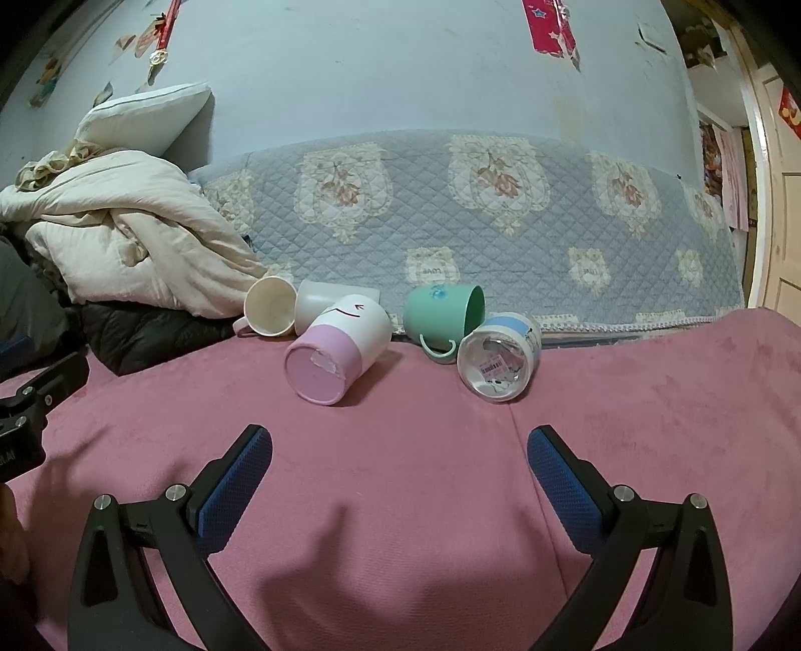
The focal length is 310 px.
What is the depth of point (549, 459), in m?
0.085
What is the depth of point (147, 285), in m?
0.301
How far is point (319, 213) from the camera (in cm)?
52.9
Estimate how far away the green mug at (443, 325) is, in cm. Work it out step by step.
Physical span ≈ 10.0 cm
Edge pixels: (443, 284), (443, 363)
Apparent span = 363 − 284 = 79 px
Distance = focal length × physical span / apparent span = 310 × 10.0 / 79 = 39.2 cm
